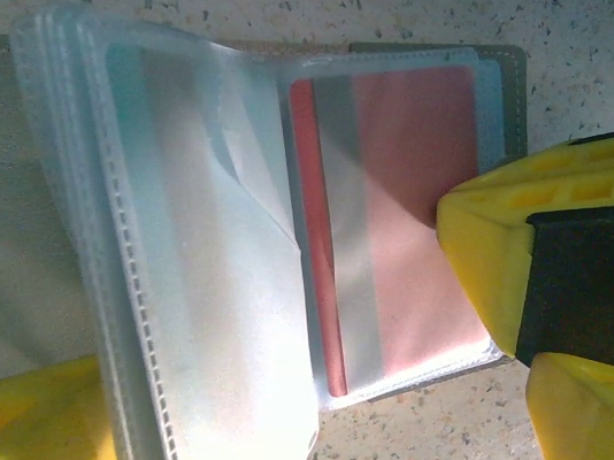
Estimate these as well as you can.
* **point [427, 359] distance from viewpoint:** 5 in
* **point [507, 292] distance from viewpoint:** 4 in
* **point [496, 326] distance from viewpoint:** 4 in
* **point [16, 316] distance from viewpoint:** 4 in
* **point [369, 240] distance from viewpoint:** 5 in
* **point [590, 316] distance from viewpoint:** 3 in
